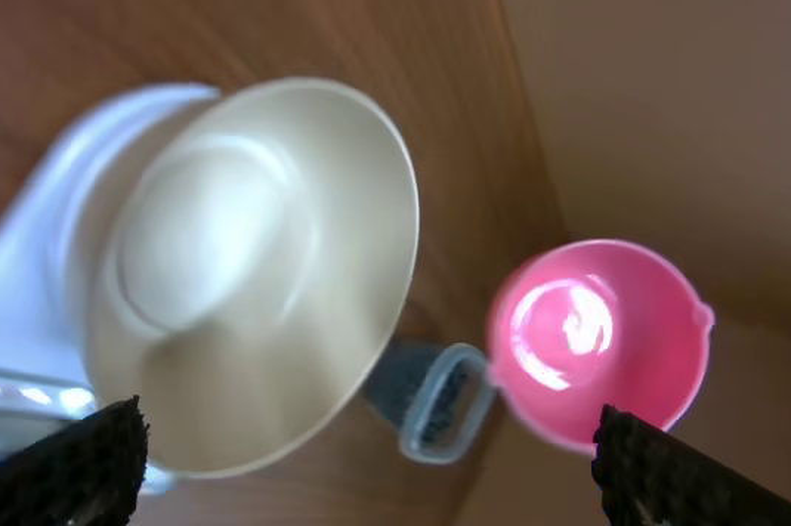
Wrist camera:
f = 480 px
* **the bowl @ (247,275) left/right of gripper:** Left.
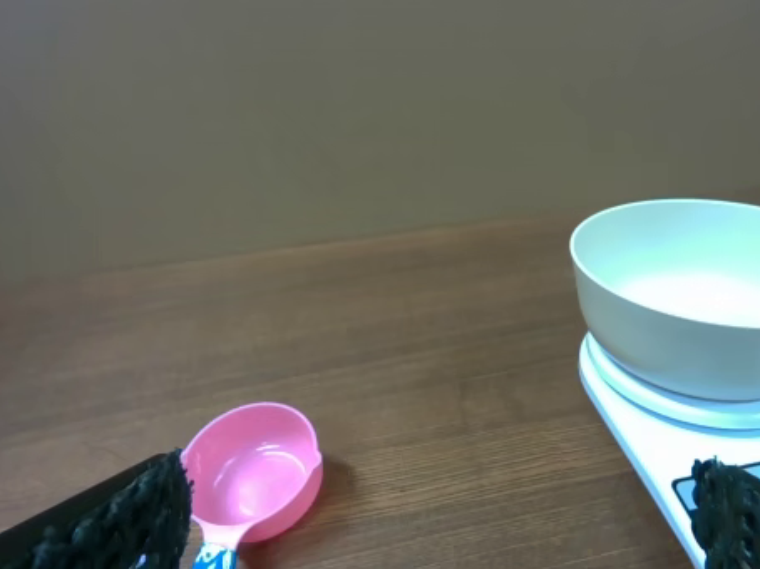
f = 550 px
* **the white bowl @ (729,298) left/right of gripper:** Right.
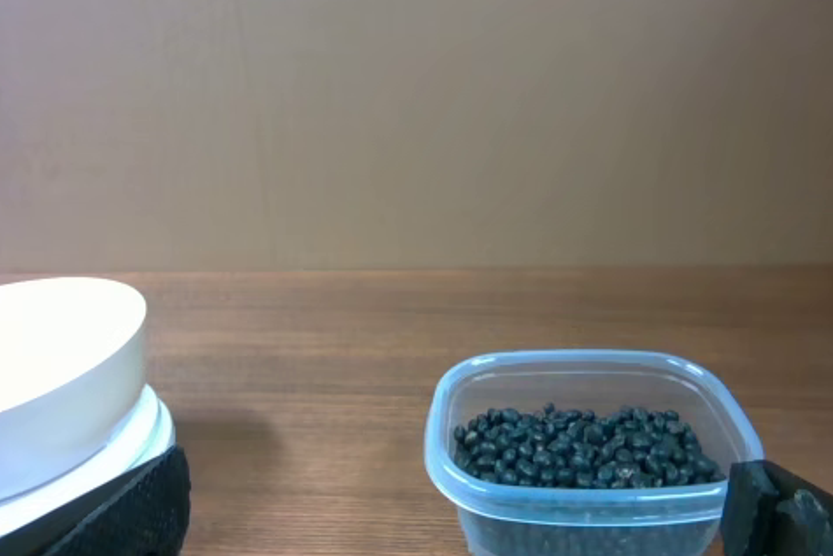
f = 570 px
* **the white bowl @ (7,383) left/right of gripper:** Left.
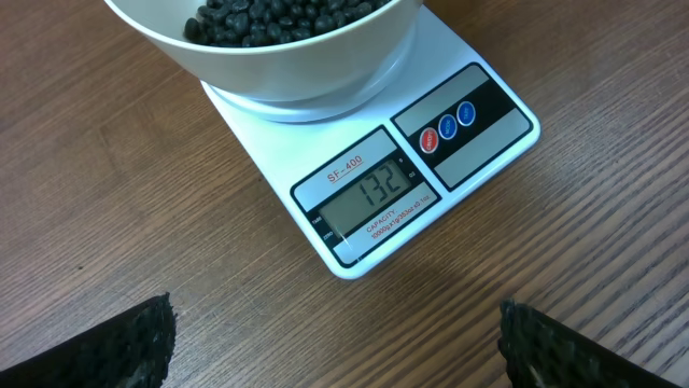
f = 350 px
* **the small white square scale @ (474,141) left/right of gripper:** Right.
